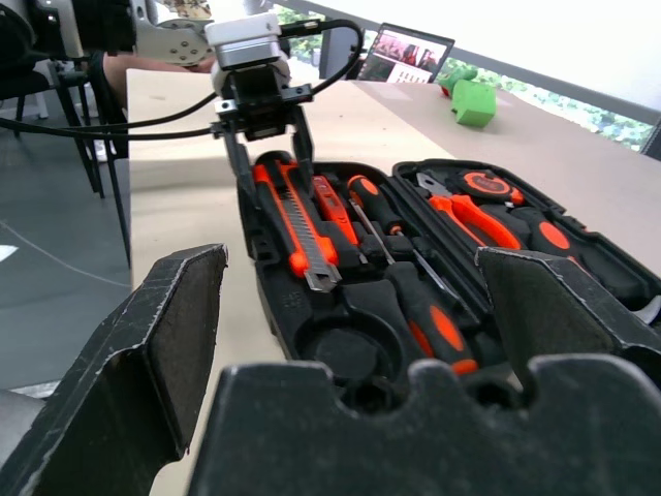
- sensor-to-spot at pixel (x=503, y=209) distance: 14.6 inches
- the spot at pixel (x=346, y=219) depth (from camera): 12.5 inches
- the spot at pixel (x=336, y=318) range from camera: 9.4 inches
- depth difference (the spot at pixel (x=621, y=103) farther than the spot at pixel (x=419, y=209)): 17.2 inches
